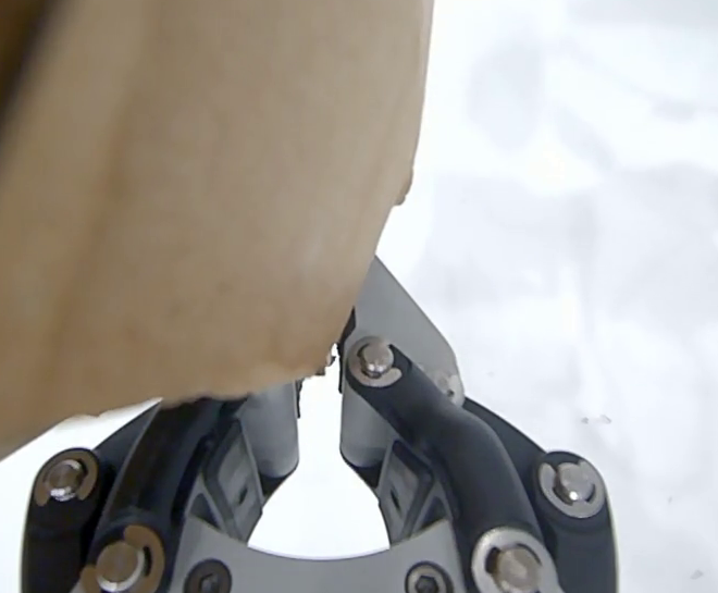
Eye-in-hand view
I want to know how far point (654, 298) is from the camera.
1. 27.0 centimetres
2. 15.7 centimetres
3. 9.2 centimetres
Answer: 1
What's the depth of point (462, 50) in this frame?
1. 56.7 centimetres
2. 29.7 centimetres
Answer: 2
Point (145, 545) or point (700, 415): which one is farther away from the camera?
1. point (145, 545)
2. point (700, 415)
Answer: 2
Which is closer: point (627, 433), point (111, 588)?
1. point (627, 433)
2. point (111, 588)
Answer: 2
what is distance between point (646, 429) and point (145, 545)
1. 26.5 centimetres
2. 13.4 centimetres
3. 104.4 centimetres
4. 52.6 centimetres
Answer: 1
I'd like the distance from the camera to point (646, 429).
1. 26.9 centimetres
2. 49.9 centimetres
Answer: 1
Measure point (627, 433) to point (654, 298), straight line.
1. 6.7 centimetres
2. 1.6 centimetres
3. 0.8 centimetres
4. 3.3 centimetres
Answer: 1
